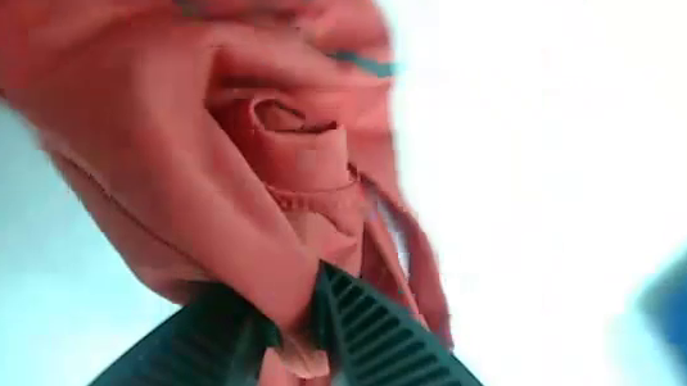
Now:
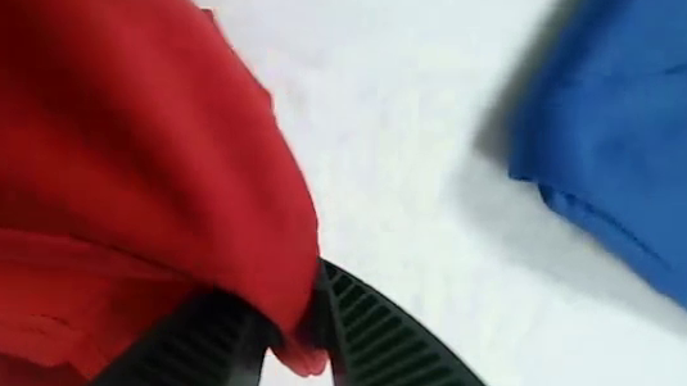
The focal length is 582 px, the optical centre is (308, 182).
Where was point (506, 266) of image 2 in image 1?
out of view
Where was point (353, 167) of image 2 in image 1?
[534, 278]
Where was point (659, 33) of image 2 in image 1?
out of view
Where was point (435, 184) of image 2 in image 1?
[586, 312]
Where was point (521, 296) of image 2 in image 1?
out of view
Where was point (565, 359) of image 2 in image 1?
out of view
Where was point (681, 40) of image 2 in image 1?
out of view
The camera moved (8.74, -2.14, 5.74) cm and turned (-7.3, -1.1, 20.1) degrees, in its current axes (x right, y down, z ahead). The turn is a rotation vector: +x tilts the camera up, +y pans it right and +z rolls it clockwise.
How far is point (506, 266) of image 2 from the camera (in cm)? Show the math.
In image 1: out of view, so can't triangulate
Depth by eye ≈ 19.8 cm
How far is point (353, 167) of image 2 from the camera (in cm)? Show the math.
In image 1: (534, 278)
Lens distortion: small
Corrected for the turn = (534, 278) rotated by (7.3, 1.1, -20.1) degrees = (552, 120)
Shift in x = 552 - 353 = 199 px
Pixels from centre = 552 - 308 = 244 px
Depth = (focal length × move right - pixels from centre × move ahead) / shift = (582 × 8.74 - 244 × 5.74) / 199 = (5086.68 - 1400.56) / 199 = 3686.12 / 199 = 18.5 cm
